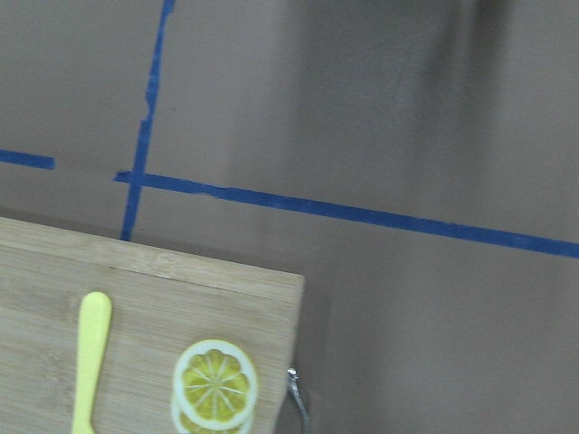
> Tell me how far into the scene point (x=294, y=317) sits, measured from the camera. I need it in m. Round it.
The camera is 0.28 m from point (x=294, y=317).
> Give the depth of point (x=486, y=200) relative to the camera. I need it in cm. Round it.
It's 28 cm away.
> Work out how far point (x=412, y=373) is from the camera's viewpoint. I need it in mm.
Depth: 284 mm.
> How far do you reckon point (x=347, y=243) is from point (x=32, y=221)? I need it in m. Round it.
They're about 0.25 m apart.
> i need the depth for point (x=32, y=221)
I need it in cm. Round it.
It's roughly 33 cm from the lens.
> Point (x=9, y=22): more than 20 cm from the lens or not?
Yep.
